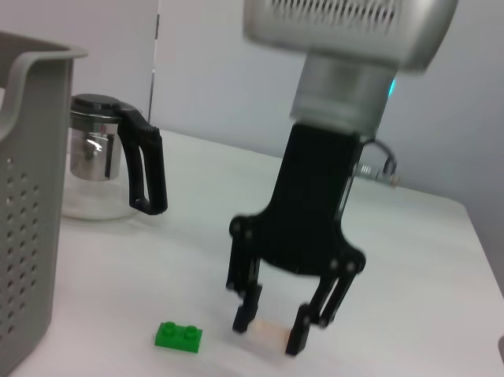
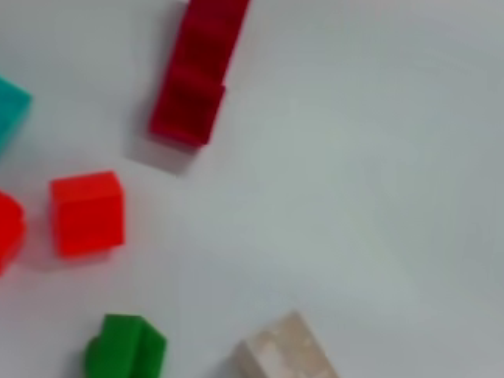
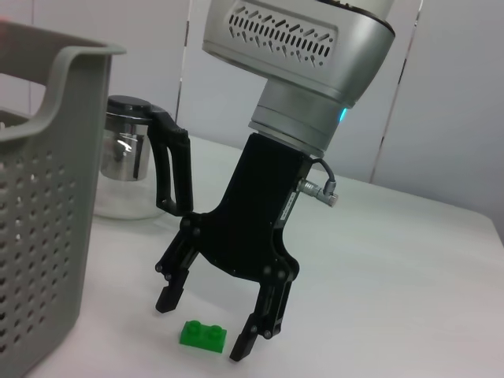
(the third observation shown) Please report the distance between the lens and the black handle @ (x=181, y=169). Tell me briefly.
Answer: 0.486 m, roughly.
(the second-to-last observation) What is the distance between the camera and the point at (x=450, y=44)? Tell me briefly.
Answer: Estimated at 0.281 m.
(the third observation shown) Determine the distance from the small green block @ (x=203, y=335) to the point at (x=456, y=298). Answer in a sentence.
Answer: It comes to 0.286 m.
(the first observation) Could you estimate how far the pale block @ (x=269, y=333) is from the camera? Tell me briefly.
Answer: Around 0.355 m.
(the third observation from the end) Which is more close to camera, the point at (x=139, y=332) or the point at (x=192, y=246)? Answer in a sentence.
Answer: That would be the point at (x=139, y=332).
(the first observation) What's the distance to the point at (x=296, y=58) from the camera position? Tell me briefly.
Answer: Maybe 0.838 m.
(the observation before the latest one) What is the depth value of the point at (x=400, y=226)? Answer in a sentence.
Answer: I'd say 0.252 m.
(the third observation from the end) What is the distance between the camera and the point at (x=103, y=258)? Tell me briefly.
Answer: 0.444 m, roughly.
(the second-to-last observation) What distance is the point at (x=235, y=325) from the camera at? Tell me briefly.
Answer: Estimated at 0.229 m.
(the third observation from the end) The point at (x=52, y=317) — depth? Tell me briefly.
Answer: About 0.353 m from the camera.
